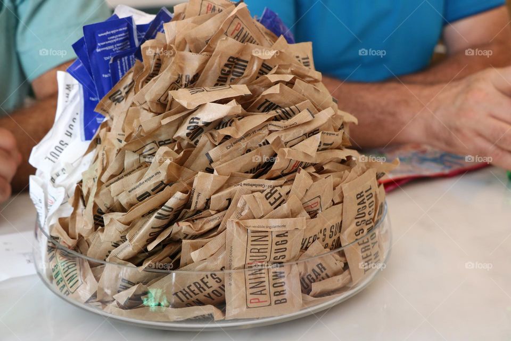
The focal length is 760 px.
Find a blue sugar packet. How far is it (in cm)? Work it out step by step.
Position in the image: (107, 48)
Opposite edges: (97, 94), (117, 19)
Size in pixels = sqrt((117 - 97)**2 + (94 - 19)**2) = 78 px
Real size ~ 5.4 cm
Depth = focal length * real size / size in pixels = 760 * 5.4 / 78 = 52.6 cm
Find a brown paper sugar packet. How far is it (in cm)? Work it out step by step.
Position in the image: (166, 313)
Opposite edges: (104, 310), (222, 314)
Size in pixels = sqrt((222 - 104)**2 + (314 - 310)**2) = 118 px
Real size ~ 7.5 cm
Depth = focal length * real size / size in pixels = 760 * 7.5 / 118 = 48.3 cm
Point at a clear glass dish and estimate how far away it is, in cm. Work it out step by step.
Position in the image: (209, 286)
Opposite edges: (52, 289), (385, 265)
Size in pixels = sqrt((385 - 52)**2 + (289 - 265)**2) = 334 px
Real size ~ 21.4 cm
Depth = focal length * real size / size in pixels = 760 * 21.4 / 334 = 48.7 cm
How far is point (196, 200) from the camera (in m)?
0.48
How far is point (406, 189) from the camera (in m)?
0.76
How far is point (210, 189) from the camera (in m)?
0.47
